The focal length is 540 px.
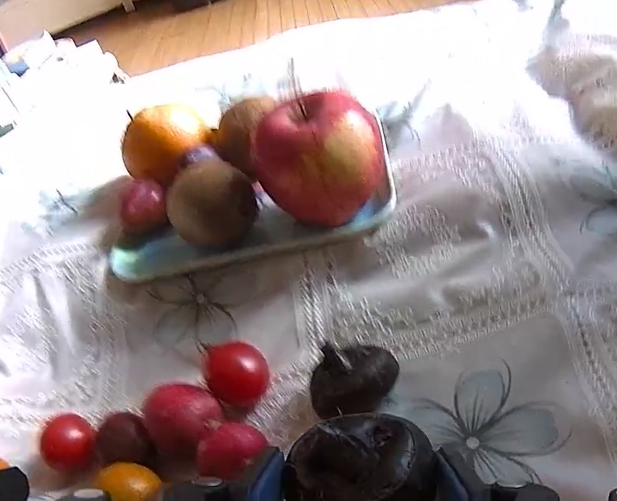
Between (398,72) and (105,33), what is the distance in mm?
2351

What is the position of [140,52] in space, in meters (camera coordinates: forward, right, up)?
(1.991, -0.666, 0.790)

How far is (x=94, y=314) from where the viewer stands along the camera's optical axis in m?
0.339

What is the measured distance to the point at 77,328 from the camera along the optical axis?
34.0 cm

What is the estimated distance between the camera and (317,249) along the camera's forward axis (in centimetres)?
31.8

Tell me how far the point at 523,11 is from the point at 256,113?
0.435 m

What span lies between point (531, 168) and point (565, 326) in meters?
0.111

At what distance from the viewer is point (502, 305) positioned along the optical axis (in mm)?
265

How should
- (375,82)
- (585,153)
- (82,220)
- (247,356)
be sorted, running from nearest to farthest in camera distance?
(247,356) → (585,153) → (82,220) → (375,82)

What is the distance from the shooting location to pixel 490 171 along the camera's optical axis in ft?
1.035

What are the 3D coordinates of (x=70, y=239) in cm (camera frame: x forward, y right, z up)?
(38.0, -17.7, 1.3)

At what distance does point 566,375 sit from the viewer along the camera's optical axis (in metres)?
0.227

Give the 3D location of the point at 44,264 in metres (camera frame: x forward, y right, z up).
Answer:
(0.368, -0.193, -0.005)

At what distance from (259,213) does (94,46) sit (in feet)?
3.676

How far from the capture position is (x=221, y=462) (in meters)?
0.224

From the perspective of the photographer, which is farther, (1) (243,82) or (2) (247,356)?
(1) (243,82)

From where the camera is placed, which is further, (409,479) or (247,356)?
(247,356)

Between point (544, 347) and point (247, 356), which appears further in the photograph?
point (247, 356)

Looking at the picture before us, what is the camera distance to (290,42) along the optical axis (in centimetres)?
58.4

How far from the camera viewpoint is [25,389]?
31.6 cm

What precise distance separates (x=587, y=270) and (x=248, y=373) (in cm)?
18.6

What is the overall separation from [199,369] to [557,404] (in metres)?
0.190

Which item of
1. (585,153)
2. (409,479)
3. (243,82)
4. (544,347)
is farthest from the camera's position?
(243,82)
